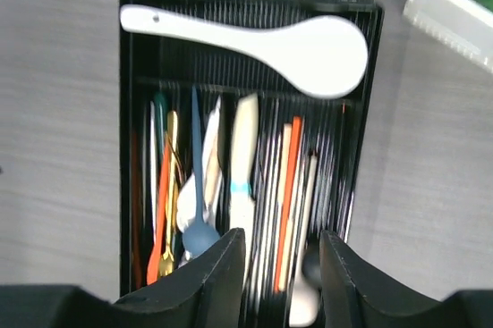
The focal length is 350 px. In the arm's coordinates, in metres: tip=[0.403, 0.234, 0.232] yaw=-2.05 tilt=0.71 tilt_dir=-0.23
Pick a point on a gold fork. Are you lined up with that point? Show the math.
Gold fork: at (167, 260)
Going straight down, the gripper lands at: (327, 177)
Offset right in the picture ~ -0.169 m
Offset up in the picture ~ -0.095 m
Picture right, in the arm's axes = (cos(yaw), sin(yaw)) = (cos(-2.05), sin(-2.05)) = (-0.461, -0.887)
Picture up, in the arm's axes = (-sin(yaw), cos(yaw)) = (0.887, -0.461)
Move = offset right * picture right + offset up * picture up = -0.169 * (-0.461, -0.887) + (-0.095) * (0.887, -0.461) = (-0.006, 0.194) m
Target = tip + move = (0.403, 0.234) + (-0.006, 0.194) = (0.397, 0.428) m
Length of the move = sqrt((-0.006)**2 + 0.194**2) = 0.194 m
Lined up (within 0.02 m)? 0.194 >= 0.02, so no
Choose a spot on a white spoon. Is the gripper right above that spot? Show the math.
White spoon: at (318, 54)
Going straight down, the gripper lands at: (327, 177)
Offset right in the picture ~ -0.007 m
Offset up in the picture ~ 0.108 m
Picture right, in the arm's axes = (cos(yaw), sin(yaw)) = (cos(-2.05), sin(-2.05)) = (-0.461, -0.887)
Picture up, in the arm's axes = (-sin(yaw), cos(yaw)) = (0.887, -0.461)
Move = offset right * picture right + offset up * picture up = -0.007 * (-0.461, -0.887) + 0.108 * (0.887, -0.461) = (0.099, -0.044) m
Target = tip + move = (0.403, 0.234) + (0.099, -0.044) = (0.502, 0.190) m
Length of the move = sqrt(0.099**2 + (-0.044)**2) = 0.108 m
Lined up (within 0.02 m)? 0.108 >= 0.02, so no
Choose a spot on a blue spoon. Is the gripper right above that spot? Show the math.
Blue spoon: at (199, 237)
Going straight down, the gripper lands at: (327, 177)
Offset right in the picture ~ -0.122 m
Offset up in the picture ~ -0.060 m
Picture right, in the arm's axes = (cos(yaw), sin(yaw)) = (cos(-2.05), sin(-2.05)) = (-0.461, -0.887)
Picture up, in the arm's axes = (-sin(yaw), cos(yaw)) = (0.887, -0.461)
Move = offset right * picture right + offset up * picture up = -0.122 * (-0.461, -0.887) + (-0.060) * (0.887, -0.461) = (0.003, 0.136) m
Target = tip + move = (0.403, 0.234) + (0.003, 0.136) = (0.406, 0.370) m
Length of the move = sqrt(0.003**2 + 0.136**2) = 0.136 m
Lined up (within 0.02 m)? 0.136 >= 0.02, so no
